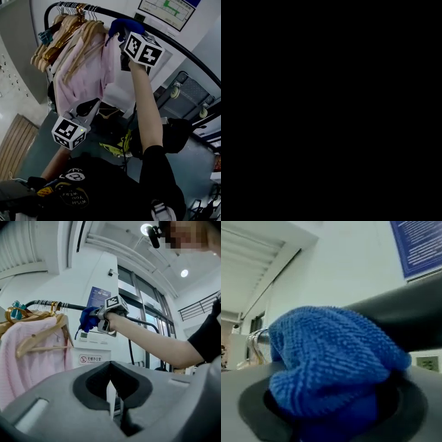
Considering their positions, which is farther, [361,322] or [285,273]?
[285,273]

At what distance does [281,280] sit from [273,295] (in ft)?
1.05

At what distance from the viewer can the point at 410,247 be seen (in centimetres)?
36.6

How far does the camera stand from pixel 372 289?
50.9 cm

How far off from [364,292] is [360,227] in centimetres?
36.4

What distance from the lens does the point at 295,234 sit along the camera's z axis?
2.961 feet

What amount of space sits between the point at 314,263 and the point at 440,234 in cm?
83.1

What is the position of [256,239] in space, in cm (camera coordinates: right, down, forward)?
(-89.8, -98.3, 123.6)

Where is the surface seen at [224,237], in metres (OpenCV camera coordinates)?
(-1.293, -0.973, 1.130)

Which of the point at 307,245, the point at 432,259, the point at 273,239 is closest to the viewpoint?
the point at 432,259

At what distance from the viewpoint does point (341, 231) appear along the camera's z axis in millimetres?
689

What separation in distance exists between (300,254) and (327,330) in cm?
140.0

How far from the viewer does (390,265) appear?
436mm

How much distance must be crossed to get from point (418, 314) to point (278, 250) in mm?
1852

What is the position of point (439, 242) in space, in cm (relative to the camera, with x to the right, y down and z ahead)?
(33.2, -24.4, 28.6)

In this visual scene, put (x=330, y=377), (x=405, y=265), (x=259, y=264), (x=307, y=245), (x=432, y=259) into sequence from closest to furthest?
(x=330, y=377) → (x=432, y=259) → (x=405, y=265) → (x=307, y=245) → (x=259, y=264)

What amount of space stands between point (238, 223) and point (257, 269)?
1.20 metres

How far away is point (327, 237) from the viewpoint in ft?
2.67

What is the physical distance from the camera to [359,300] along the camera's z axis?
563 millimetres

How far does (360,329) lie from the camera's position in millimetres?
73

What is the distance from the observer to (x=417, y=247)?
0.34 metres

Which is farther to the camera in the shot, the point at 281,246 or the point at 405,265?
the point at 281,246
